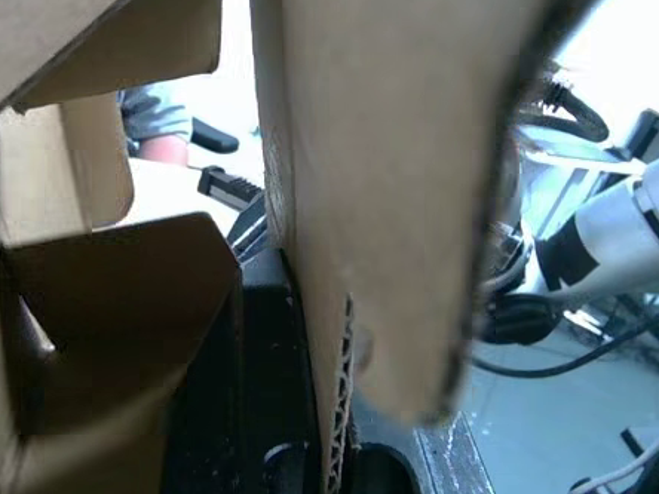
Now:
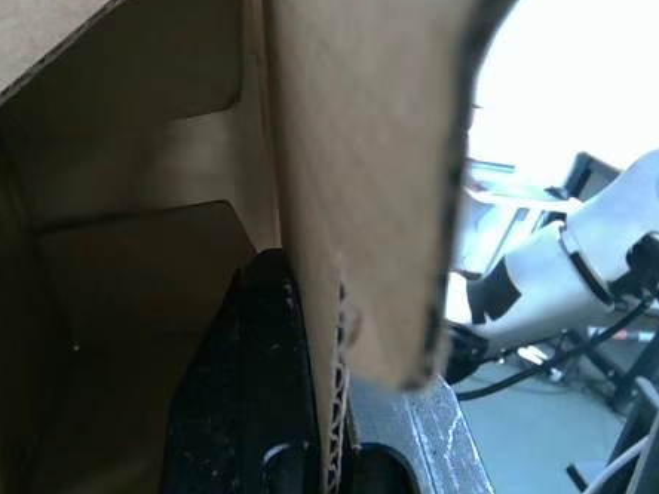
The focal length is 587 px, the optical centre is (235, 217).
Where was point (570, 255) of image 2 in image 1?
[644, 214]
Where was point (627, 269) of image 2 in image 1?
out of view
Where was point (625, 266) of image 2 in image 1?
out of view
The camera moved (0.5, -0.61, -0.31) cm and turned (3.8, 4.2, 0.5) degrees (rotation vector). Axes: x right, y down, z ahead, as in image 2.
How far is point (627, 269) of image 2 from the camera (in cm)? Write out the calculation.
In image 1: out of view, so can't triangulate
Estimated depth ≈ 33.2 cm
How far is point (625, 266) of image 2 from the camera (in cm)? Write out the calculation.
In image 1: out of view, so can't triangulate
Estimated depth ≈ 33.2 cm
